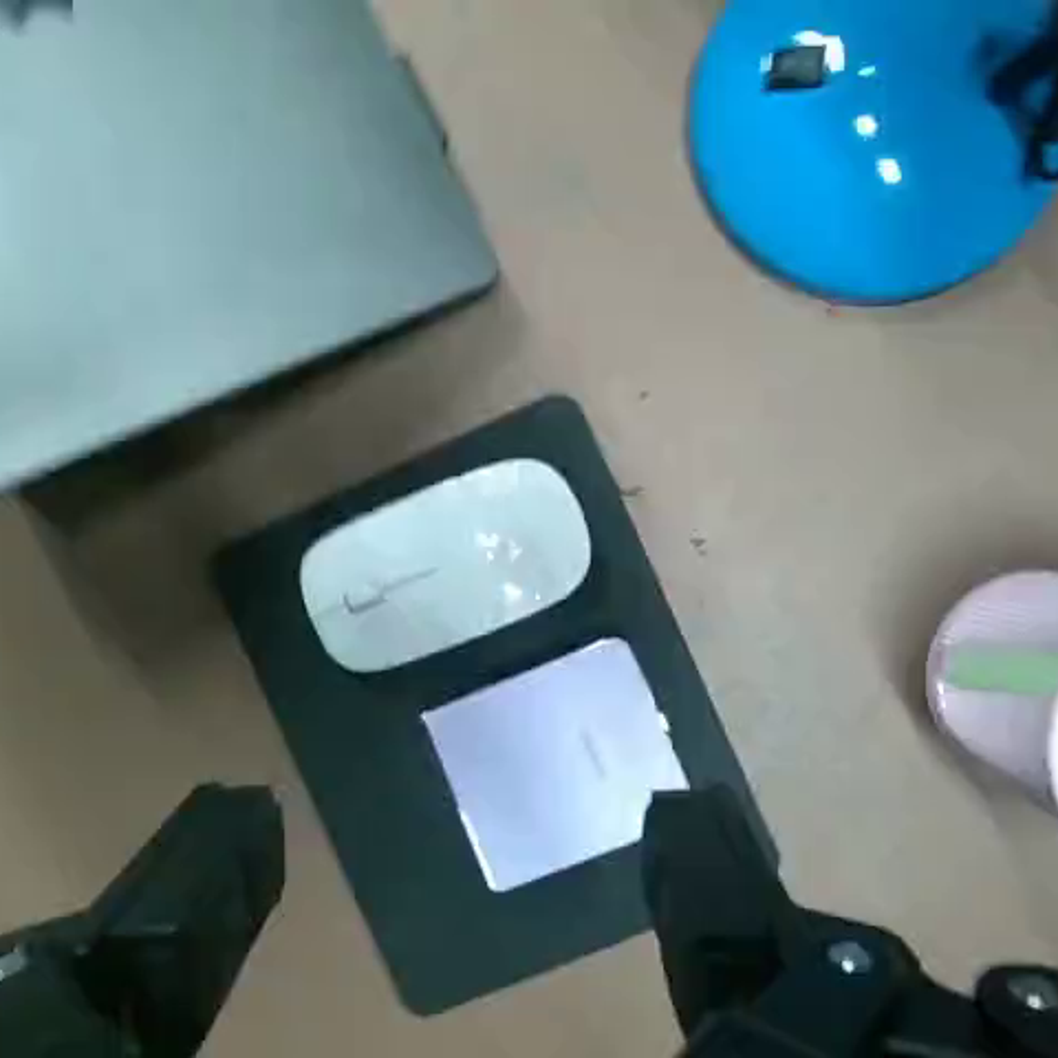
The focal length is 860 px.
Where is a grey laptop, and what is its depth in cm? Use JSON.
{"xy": [120, 199], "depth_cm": 27.9}
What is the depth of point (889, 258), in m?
0.309
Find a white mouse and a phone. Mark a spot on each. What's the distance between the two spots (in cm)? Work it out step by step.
White mouse: pixel (450, 591), depth ≈ 30.9 cm
Phone: pixel (552, 757), depth ≈ 33.2 cm
Gap in the image plane ≈ 7.6 cm
Depth gap = 33.2 − 30.9 = 2.3 cm
Total distance = √(gap in the image plane² + depth gap²) = √(7.6² + 2.3²) = 7.9 cm
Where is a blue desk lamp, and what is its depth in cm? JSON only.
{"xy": [865, 133], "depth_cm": 30.8}
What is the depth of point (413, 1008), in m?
0.339
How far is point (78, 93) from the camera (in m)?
0.280
